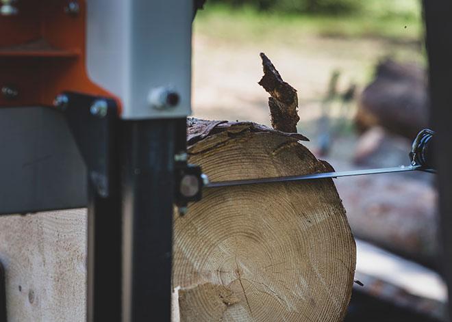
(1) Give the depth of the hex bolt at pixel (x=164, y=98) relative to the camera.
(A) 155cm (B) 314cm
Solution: (A) 155cm
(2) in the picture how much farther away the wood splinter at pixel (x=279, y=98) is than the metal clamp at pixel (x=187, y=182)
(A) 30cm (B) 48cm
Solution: (B) 48cm
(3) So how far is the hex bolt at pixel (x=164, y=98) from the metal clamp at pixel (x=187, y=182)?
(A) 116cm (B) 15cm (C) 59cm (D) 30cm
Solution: (B) 15cm
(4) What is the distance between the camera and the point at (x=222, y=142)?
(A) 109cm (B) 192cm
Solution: (B) 192cm
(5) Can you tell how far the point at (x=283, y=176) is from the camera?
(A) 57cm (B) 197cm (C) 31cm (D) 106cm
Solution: (B) 197cm
